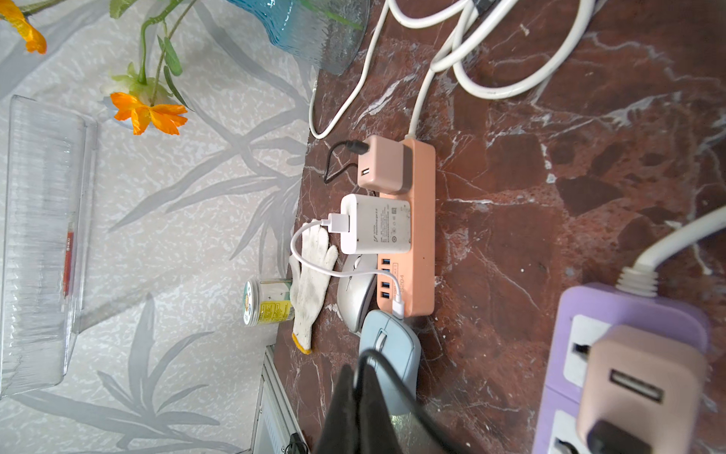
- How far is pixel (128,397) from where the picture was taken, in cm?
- The camera is 49.4 centimetres from pixel (128,397).
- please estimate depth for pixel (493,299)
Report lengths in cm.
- 20.4 centimetres, roughly.
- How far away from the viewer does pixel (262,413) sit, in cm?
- 61.0 centimetres or so.
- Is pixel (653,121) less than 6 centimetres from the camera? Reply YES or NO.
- NO
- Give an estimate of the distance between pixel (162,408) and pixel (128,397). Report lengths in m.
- That's roughly 0.071 metres.
